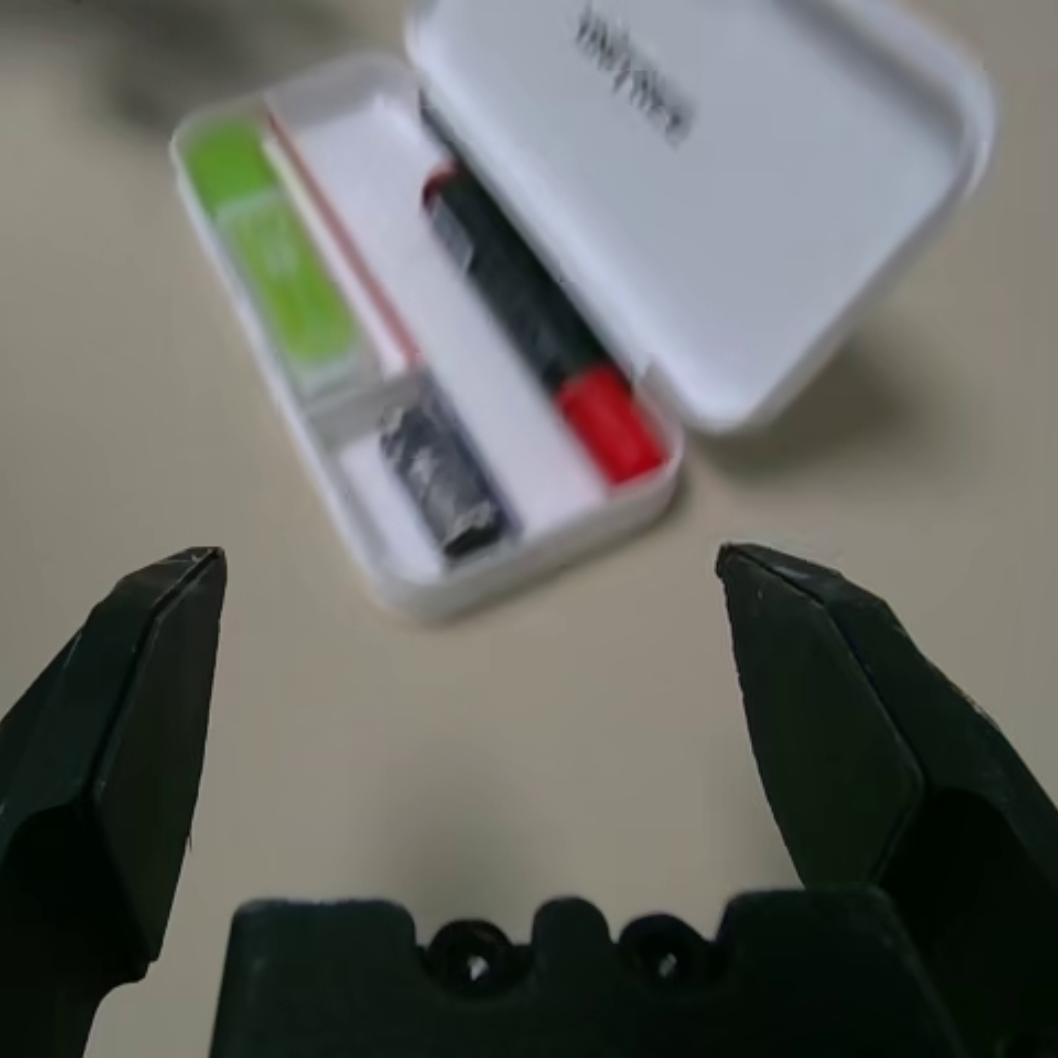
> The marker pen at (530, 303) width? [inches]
It's about 0.7 inches across.
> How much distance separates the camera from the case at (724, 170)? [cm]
Roughly 20.2 centimetres from the viewpoint.
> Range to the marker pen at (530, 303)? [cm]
Around 23.5 centimetres.
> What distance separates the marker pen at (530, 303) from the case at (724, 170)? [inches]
Somewhere around 2.2 inches.
